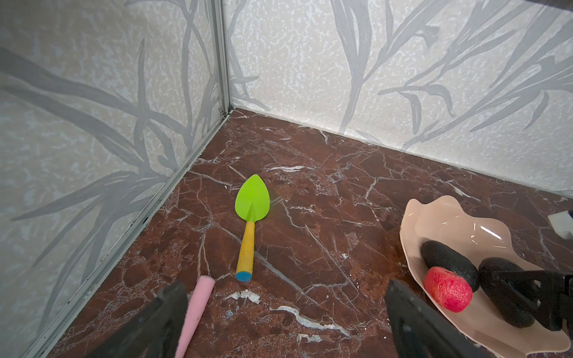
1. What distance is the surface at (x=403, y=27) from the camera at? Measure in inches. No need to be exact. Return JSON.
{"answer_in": 18}
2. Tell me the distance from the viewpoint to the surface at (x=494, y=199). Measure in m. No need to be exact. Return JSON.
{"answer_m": 0.53}
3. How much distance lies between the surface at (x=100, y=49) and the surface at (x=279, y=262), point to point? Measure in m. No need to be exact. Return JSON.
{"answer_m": 0.41}
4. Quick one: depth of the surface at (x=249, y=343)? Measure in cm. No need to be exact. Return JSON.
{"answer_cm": 28}
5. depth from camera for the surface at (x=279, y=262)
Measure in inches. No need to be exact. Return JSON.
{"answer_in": 14}
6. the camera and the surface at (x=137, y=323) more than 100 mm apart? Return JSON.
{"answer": false}
